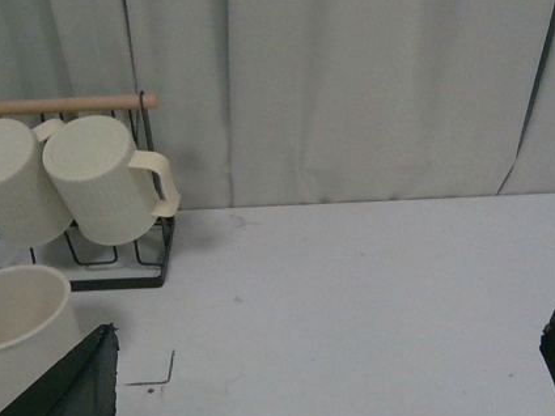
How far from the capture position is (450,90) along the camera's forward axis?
571 mm

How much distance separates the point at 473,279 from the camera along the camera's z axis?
53.5 cm

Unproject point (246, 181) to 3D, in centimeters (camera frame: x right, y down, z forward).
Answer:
(-3.8, -3.3, 63.6)

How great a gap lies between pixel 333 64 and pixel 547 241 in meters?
0.315

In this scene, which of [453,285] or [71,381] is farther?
[453,285]

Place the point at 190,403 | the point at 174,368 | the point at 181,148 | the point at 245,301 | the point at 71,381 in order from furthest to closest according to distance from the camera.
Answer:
the point at 181,148, the point at 245,301, the point at 174,368, the point at 190,403, the point at 71,381

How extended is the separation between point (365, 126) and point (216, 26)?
19.8 cm

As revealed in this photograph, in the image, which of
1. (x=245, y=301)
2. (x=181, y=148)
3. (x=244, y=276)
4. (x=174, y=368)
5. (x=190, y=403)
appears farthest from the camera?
(x=181, y=148)

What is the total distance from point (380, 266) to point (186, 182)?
250mm

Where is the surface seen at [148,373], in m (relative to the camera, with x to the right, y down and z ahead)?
(-0.107, 0.137, 0.428)

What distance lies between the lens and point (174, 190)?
0.479 metres

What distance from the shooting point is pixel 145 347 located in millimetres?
454

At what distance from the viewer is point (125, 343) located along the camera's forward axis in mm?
458

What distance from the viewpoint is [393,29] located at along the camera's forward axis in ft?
1.729

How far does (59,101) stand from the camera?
1.592ft

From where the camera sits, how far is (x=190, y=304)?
0.503 metres

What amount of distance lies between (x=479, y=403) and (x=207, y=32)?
1.357 ft

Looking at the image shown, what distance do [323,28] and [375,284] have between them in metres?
0.262

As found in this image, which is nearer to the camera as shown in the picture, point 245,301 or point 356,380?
point 356,380

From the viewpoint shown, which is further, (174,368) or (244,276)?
(244,276)

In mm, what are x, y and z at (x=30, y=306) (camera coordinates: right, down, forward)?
(-201, 81, 419)

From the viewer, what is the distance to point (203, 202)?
65.4 cm

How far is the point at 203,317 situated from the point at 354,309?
14.2 cm
